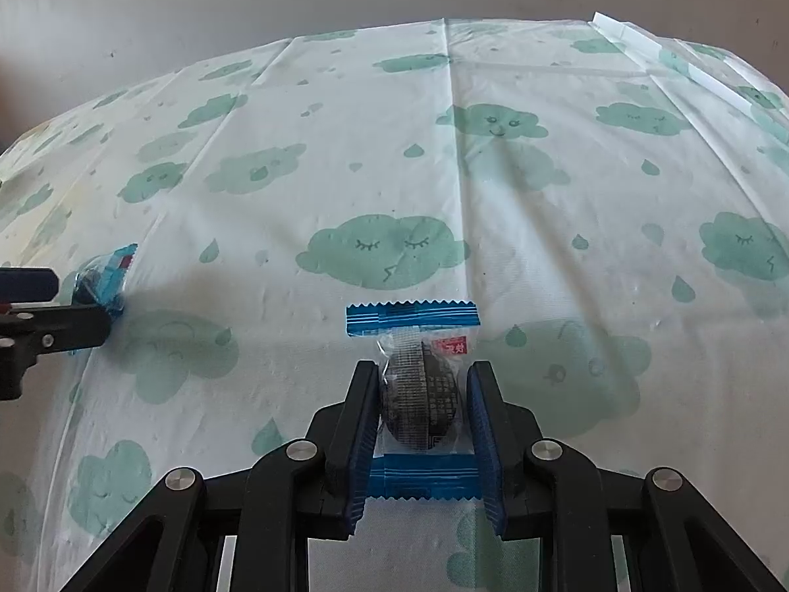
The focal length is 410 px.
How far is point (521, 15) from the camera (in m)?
0.89
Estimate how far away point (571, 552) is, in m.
0.05
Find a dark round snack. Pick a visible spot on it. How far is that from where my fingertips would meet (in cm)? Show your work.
Where the fingertips would meet: at (424, 380), depth ≈ 12.9 cm
Dark round snack: at (417, 415), depth ≈ 11.0 cm
Ahead = object depth - fingertip depth = 11.0 - 12.9 = -1.9 cm
Right of the fingertips ≈ -0.2 cm
Down from the fingertips ≈ 0.5 cm
Total distance = sqrt(ahead^2 + right^2 + down^2) = sqrt((-1.9)^2 + (-0.2)^2 + 0.5^2) = 2.0 cm
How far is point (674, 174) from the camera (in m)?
0.19
